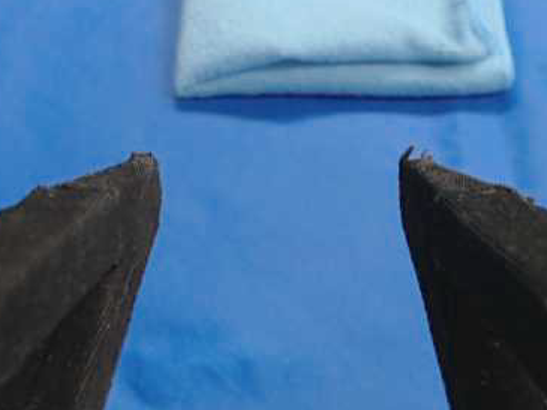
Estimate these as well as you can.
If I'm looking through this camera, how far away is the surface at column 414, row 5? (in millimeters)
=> approximately 419 mm
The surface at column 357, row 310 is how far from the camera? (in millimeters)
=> approximately 344 mm
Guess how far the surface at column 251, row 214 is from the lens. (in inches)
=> approximately 14.6 in
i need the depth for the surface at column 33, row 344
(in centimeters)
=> approximately 10.9 cm
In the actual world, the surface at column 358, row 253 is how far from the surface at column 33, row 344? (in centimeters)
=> approximately 25.7 cm
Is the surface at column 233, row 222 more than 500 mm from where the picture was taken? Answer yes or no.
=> no
